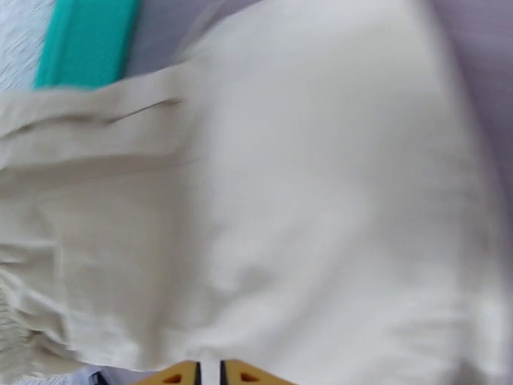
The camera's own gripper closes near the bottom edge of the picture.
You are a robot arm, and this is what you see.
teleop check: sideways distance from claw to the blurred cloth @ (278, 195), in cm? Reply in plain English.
Relative to the jaws, the side-to-side position of the blurred cloth @ (278, 195) is 3.6 centimetres to the right.
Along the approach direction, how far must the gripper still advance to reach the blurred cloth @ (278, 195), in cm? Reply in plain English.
In the gripper's forward direction, the gap from the tips to the blurred cloth @ (278, 195) measures 12.2 centimetres.
